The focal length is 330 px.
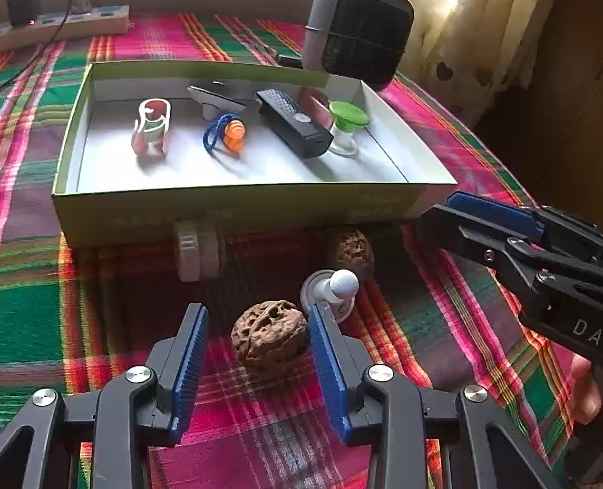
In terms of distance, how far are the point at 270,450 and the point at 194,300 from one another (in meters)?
0.073

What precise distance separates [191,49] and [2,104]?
217 millimetres

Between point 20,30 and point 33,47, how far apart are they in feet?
0.126

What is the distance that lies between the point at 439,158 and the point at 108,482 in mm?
350

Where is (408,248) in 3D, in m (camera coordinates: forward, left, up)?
(0.204, -0.070, -0.003)

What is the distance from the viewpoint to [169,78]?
20.9cm

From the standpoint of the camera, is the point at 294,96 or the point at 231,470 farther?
the point at 294,96

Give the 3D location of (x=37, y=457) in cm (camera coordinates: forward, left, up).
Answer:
(3.9, 5.2, -4.6)

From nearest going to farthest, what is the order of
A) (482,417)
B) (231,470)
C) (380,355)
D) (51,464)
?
1. (51,464)
2. (482,417)
3. (231,470)
4. (380,355)

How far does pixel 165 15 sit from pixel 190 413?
545mm

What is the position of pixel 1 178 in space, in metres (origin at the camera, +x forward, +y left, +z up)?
(0.131, 0.180, 0.038)

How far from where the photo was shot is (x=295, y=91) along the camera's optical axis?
0.866 ft

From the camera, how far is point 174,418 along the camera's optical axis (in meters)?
0.066

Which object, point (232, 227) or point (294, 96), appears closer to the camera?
point (232, 227)

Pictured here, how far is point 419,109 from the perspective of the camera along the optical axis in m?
0.396

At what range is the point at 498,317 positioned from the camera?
0.644 feet

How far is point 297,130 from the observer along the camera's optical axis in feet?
0.687

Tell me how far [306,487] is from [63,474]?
91 mm

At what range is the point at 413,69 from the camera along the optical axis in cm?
73.2

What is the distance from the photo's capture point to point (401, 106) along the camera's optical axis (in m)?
0.376

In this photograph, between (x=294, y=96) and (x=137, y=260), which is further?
(x=294, y=96)

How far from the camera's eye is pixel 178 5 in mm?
424

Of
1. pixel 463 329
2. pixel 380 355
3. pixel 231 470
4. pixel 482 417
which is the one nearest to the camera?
pixel 482 417
